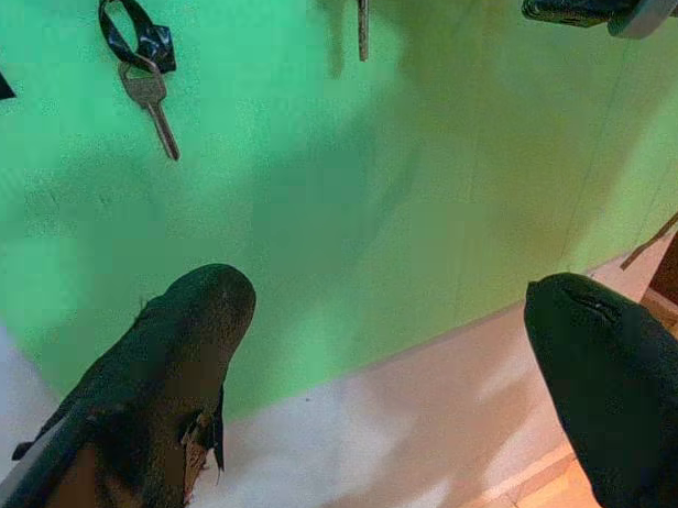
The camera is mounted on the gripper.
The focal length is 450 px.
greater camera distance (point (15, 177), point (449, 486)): point (449, 486)
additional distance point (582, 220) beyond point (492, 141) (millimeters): 106
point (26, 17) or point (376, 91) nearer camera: point (26, 17)
